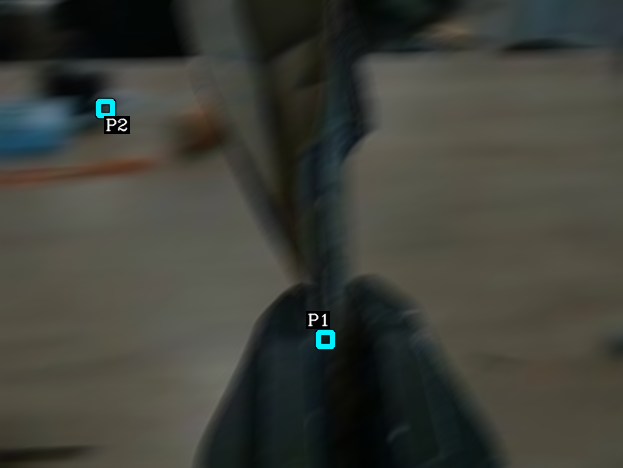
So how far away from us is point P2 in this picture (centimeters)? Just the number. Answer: 55.7
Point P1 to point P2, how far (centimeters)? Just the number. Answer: 51.1
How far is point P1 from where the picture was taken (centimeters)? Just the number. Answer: 9.1
